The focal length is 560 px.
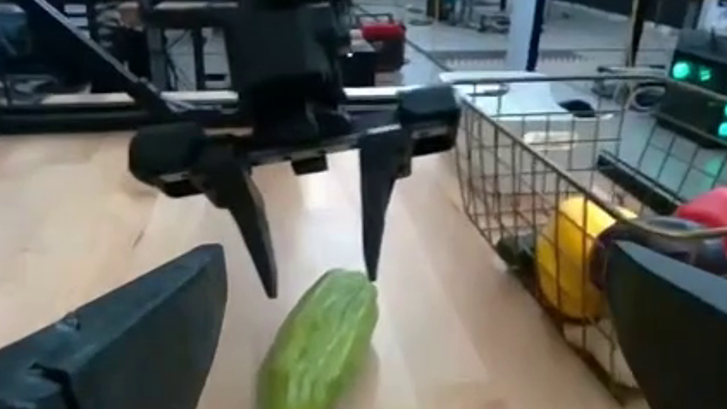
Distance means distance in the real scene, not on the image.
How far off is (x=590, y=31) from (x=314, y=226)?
4.303m

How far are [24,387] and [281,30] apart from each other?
239 mm

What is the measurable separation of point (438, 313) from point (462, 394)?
2.91 inches

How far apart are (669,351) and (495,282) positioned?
1.117 feet

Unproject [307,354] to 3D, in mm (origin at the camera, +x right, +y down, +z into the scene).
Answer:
(-29, 76, 287)

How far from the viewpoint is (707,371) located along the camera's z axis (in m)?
0.080

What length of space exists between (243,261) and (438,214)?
18.5cm

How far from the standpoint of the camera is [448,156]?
650 mm

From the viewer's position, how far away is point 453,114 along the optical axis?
1.052 feet

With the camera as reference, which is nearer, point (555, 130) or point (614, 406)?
point (614, 406)

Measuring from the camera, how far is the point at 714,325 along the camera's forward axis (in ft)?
0.256

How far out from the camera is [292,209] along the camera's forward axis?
512 mm

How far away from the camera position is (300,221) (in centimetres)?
49.2

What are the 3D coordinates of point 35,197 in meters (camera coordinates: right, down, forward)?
(-0.302, -0.006, 0.508)

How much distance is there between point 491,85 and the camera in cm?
66.8

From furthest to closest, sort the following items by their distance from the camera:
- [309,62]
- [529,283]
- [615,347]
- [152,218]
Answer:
[152,218]
[529,283]
[615,347]
[309,62]

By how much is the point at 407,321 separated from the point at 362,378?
0.062m

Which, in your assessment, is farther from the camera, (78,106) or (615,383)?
(78,106)

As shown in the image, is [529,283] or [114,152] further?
[114,152]

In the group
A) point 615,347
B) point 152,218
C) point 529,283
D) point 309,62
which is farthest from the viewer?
point 152,218

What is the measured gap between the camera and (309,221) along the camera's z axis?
0.493 m

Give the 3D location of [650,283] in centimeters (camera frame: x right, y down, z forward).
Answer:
(4.6, 1.3, 9.1)

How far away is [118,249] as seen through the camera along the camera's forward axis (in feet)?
1.427
